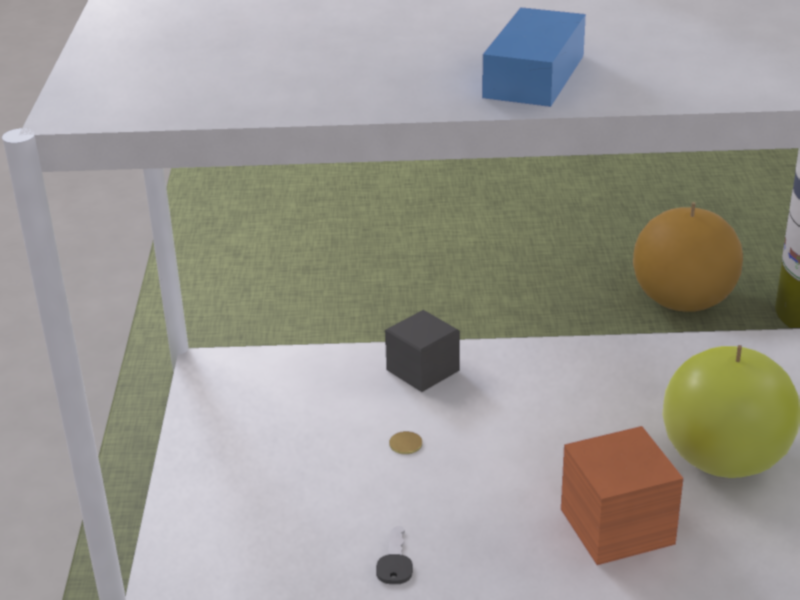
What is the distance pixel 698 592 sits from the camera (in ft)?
2.223

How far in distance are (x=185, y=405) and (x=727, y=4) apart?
410 millimetres

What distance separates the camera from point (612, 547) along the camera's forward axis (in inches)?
27.25

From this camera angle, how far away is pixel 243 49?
1.922 ft

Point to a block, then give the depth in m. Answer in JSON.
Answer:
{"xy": [533, 56], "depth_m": 0.521}

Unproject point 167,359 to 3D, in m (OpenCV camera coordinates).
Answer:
(-0.159, 0.041, 0.894)

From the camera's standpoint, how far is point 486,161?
3.710 feet

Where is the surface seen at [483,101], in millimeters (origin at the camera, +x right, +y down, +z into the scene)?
(34, -81, 532)

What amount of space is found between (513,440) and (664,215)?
0.730 feet

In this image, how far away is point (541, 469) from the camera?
0.763 metres

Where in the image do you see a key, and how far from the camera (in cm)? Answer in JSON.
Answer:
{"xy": [395, 561], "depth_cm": 69.8}

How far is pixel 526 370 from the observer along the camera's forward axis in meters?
0.845

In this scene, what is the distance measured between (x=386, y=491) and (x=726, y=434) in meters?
0.192

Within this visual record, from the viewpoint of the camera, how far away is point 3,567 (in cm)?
174.0

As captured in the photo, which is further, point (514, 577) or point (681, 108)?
point (514, 577)

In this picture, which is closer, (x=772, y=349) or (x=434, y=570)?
(x=434, y=570)

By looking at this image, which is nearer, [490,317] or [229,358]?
[229,358]

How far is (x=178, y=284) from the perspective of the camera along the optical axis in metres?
0.846

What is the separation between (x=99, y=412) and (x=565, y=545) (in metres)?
1.421
